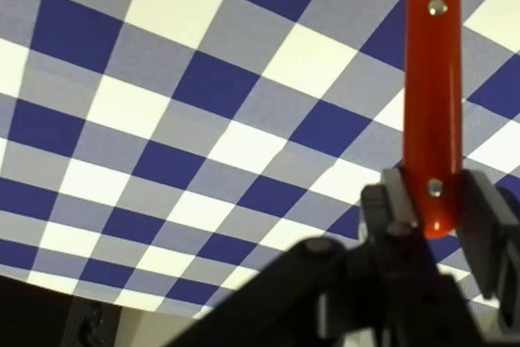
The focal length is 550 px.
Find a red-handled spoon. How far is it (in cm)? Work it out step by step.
Location: (434, 59)
Endpoints: (405, 56), (461, 56)
Size in pixels = 461 - 405 = 56 px
Physical size ≈ 1.6 cm
Depth = focal length · physical size / size in pixels = 550 · 1.6 / 56 = 15.7 cm
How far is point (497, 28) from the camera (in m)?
0.307
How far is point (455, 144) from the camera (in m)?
0.158
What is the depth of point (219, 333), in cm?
9.4
